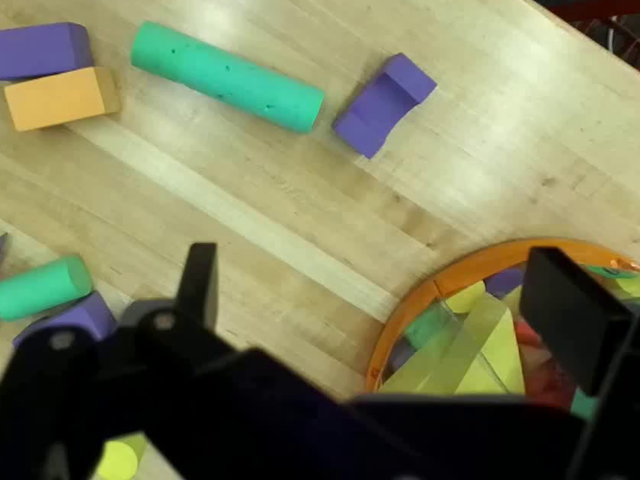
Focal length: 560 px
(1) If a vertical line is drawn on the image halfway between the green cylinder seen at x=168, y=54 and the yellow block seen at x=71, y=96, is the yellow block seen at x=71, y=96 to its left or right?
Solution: Left
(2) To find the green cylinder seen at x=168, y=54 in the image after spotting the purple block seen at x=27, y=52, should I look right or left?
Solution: Right
